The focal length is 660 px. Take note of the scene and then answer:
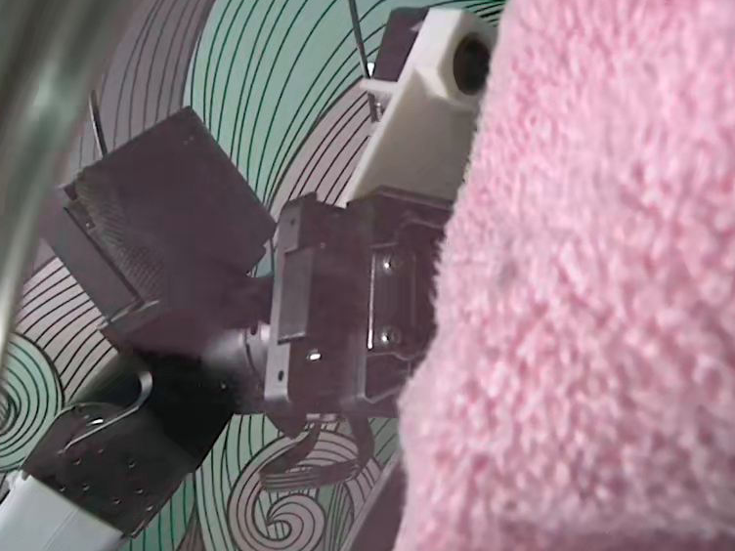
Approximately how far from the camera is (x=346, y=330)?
213 mm

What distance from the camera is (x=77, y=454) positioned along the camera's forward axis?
321 mm

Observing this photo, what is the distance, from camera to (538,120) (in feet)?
0.217

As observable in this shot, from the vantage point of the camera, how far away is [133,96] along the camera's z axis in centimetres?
70.0

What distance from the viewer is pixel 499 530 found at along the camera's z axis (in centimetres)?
6.6

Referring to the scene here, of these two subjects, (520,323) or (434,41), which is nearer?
(520,323)

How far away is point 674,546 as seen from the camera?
6.0 cm

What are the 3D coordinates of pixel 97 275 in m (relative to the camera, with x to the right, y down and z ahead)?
(-0.099, -0.002, 0.287)

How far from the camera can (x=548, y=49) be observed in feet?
0.207

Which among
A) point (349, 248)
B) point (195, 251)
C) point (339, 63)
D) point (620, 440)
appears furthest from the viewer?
point (339, 63)

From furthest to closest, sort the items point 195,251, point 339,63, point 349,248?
point 339,63 > point 195,251 > point 349,248

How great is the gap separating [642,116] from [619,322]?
0.059ft

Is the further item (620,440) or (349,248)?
(349,248)

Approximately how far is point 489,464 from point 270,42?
0.667 meters

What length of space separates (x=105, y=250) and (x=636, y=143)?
0.251 metres

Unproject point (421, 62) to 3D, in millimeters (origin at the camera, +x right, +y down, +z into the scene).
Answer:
(21, -74, 239)

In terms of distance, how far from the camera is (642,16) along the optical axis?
0.056 m

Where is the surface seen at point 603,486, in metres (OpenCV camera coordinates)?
(0.022, 0.018, 0.060)

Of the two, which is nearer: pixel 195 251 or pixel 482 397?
pixel 482 397

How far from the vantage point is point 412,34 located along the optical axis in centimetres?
24.9

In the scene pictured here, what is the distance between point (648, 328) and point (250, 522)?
0.790 meters

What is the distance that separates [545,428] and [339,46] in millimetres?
662
